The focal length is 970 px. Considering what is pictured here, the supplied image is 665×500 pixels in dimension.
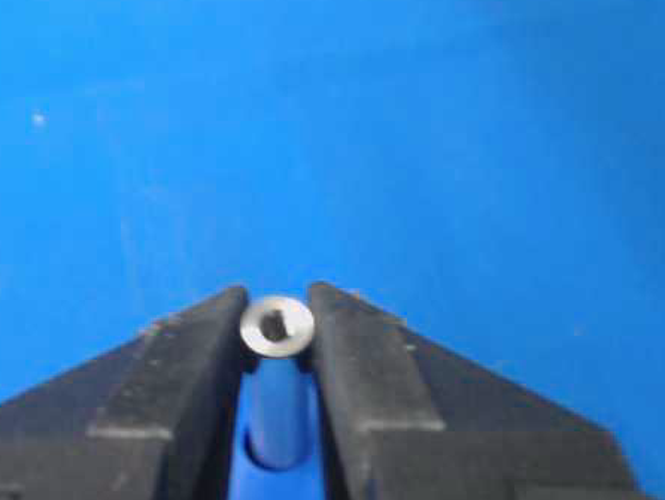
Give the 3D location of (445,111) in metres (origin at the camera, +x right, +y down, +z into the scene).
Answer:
(0.034, -0.042, 0.300)

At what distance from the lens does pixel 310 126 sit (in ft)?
0.969

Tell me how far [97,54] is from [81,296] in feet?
0.311

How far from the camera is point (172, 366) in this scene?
10.7 cm

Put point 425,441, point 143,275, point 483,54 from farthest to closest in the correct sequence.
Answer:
point 483,54, point 143,275, point 425,441

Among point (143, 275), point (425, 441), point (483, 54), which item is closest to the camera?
point (425, 441)

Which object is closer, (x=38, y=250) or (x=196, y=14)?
(x=38, y=250)

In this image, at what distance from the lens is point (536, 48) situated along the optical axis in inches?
12.53

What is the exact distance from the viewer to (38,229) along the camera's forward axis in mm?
269

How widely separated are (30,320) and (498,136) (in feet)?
0.479

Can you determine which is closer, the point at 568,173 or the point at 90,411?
the point at 90,411

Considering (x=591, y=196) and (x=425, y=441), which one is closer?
(x=425, y=441)

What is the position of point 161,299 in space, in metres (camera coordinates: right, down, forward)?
(-0.045, 0.013, 0.255)

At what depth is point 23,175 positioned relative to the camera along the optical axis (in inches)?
11.05

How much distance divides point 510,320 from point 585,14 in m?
0.127

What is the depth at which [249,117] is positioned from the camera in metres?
0.297

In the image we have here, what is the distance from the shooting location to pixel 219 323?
0.131 meters

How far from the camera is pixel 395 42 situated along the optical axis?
0.318 metres

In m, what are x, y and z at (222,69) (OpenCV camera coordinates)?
(-0.035, -0.057, 0.309)

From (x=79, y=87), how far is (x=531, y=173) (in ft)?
0.464

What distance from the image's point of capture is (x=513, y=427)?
8.9 cm

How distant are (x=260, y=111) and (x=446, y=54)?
0.064 meters
